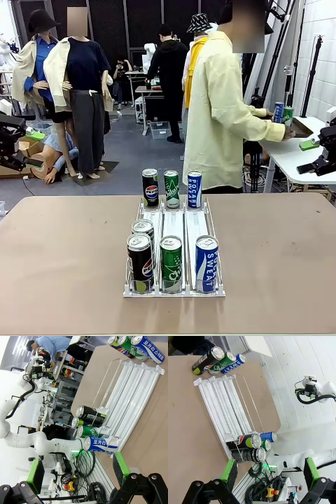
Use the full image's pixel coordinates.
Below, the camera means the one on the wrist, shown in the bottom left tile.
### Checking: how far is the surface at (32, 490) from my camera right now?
8.6 centimeters.

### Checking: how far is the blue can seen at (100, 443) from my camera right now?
44.4 centimeters.

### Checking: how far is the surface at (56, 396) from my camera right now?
246.4 centimeters.

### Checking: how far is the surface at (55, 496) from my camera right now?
119.2 centimeters.

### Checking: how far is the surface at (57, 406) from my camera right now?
289.0 centimeters.

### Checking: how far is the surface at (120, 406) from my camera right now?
52.9 centimeters.

